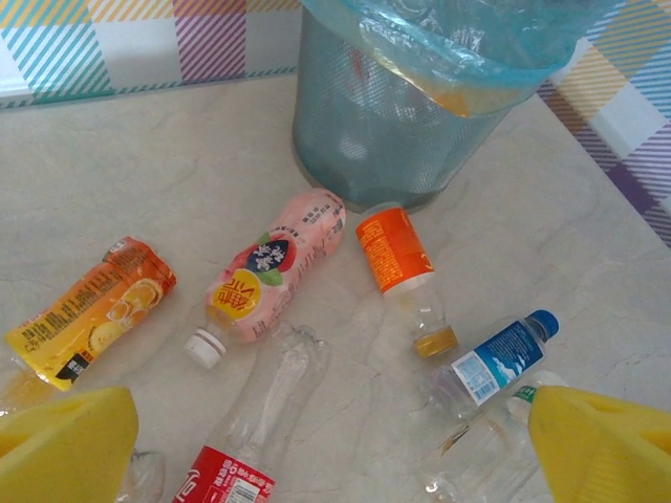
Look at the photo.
Should a planner that only sees the left half of the picture be able to grasp the orange-yellow bottle at x=95, y=308?
Answer: Yes.
Taking x as the pixel column, increasing rightward, which object would argmin over x return: the pink-labelled bottle at x=275, y=267 or the orange-yellow bottle at x=95, y=308?
Answer: The orange-yellow bottle.
